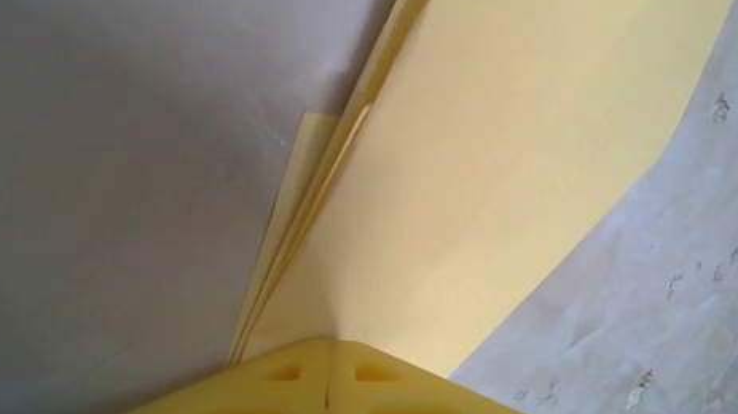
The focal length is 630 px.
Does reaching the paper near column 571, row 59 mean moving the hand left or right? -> right
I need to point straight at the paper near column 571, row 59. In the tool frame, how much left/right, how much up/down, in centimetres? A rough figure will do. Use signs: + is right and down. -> (4, -4)
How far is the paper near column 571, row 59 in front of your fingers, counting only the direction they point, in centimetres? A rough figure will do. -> 3
